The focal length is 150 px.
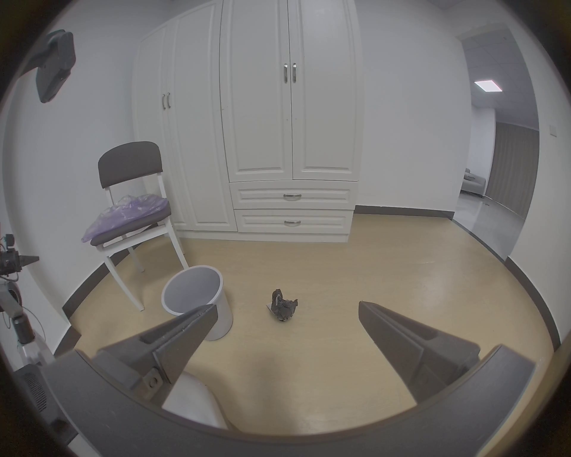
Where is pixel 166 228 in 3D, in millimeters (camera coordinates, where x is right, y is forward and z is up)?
(-524, 570, 1)

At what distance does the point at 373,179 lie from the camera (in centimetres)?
135.8

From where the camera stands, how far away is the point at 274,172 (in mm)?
872

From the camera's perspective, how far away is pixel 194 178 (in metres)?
0.916

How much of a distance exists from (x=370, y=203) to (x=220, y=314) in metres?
1.601

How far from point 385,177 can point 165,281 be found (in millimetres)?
1991

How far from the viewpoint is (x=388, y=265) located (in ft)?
2.775

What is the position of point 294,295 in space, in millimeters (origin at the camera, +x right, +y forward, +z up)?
(40, 708, -322)

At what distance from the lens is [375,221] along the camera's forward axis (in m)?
1.358

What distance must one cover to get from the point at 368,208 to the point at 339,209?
2.507ft

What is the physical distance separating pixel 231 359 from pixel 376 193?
171.1 centimetres

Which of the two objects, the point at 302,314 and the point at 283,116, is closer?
the point at 302,314

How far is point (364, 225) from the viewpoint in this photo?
1.313 m

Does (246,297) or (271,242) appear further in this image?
(271,242)

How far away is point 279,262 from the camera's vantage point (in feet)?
3.039

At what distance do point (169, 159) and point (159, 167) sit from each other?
20.7cm

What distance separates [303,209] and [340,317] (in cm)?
64.1

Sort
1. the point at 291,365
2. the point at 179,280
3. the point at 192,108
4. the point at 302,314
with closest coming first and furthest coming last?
the point at 291,365 → the point at 179,280 → the point at 302,314 → the point at 192,108

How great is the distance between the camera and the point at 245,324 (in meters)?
0.576

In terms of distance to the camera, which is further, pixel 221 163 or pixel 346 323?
pixel 221 163

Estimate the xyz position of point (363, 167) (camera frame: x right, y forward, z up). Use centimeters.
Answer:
(74.2, 131.9, 57.9)

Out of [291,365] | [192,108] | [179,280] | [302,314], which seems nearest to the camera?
[291,365]

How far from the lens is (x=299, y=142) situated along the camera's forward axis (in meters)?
0.780
